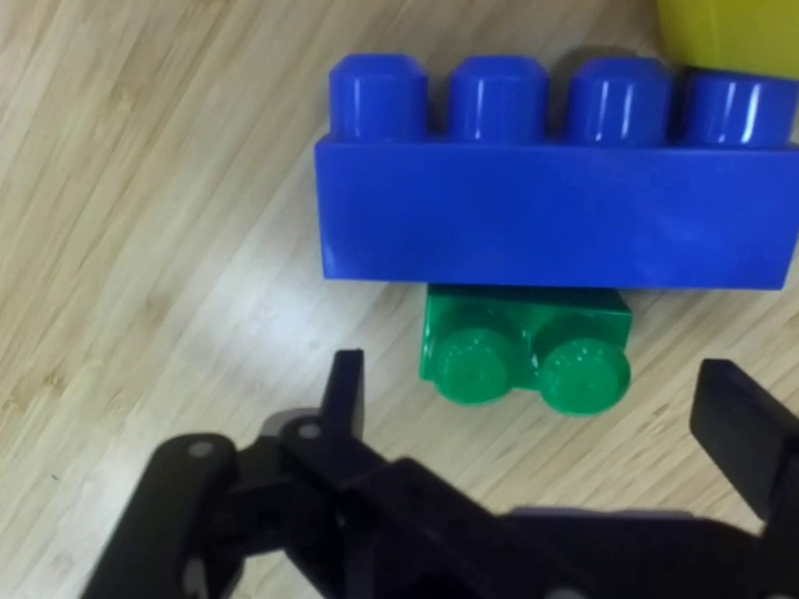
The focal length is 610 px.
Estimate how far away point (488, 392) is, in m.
0.169
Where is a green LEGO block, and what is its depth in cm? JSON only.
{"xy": [513, 338], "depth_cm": 17.6}
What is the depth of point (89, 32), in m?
0.170
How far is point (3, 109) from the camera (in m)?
0.180
